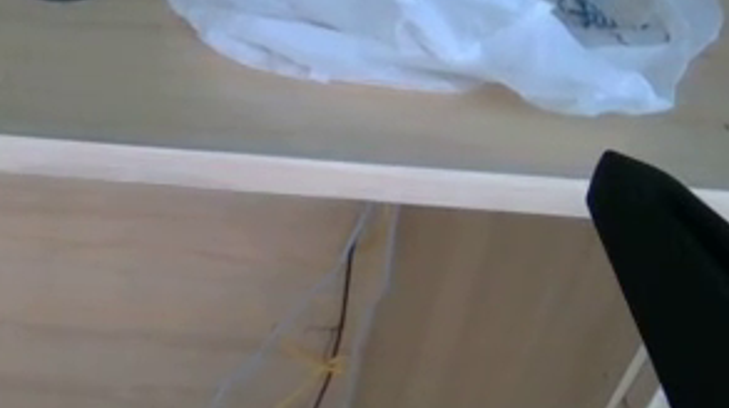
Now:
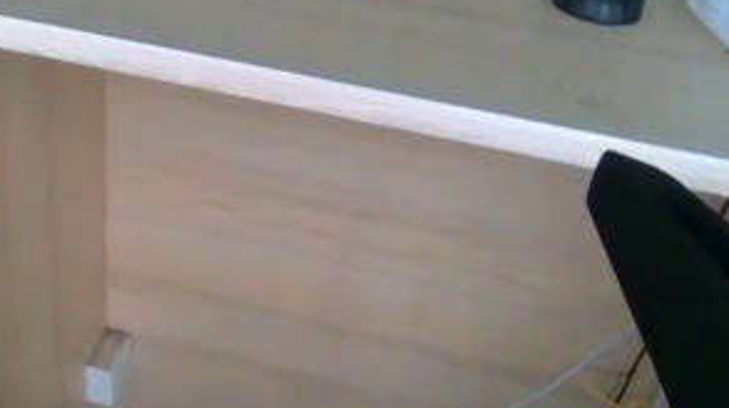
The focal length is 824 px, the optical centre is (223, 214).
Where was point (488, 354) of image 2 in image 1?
[207, 330]
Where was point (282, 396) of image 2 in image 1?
[23, 404]
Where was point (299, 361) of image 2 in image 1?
[29, 367]
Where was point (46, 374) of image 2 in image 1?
out of view
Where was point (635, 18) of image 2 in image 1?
out of view
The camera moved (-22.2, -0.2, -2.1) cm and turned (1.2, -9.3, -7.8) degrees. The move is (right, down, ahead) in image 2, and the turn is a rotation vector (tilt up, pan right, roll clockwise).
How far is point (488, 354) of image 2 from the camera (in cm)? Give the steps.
Same point in image 1: (207, 330)
Lens distortion: small
Corrected for the turn = (207, 330) rotated by (-1.2, 9.3, 7.8) degrees = (324, 355)
Shift in x = 324 − 488 = -164 px
Pixels from centre = 324 − 223 = 101 px
Depth = (focal length × move right − pixels from centre × move ahead) / shift = (824 × (-22.2) − 101 × (-2.1)) / (-164) = (-18292.8 − (-212.1)) / (-164) = -18080.7 / (-164) = 110.2 cm
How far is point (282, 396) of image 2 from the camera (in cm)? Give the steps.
Same point in image 1: (23, 404)
Lens distortion: small
Corrected for the turn = (23, 404) rotated by (-1.2, 9.3, 7.8) degrees = (135, 397)
Shift in x = 135 − 282 = -147 px
Pixels from centre = 135 − 223 = -88 px
Depth = (focal length × move right − pixels from centre × move ahead) / shift = (824 × (-22.2) − (-88) × (-2.1)) / (-147) = (-18292.8 − 184.8) / (-147) = -18477.6 / (-147) = 125.7 cm
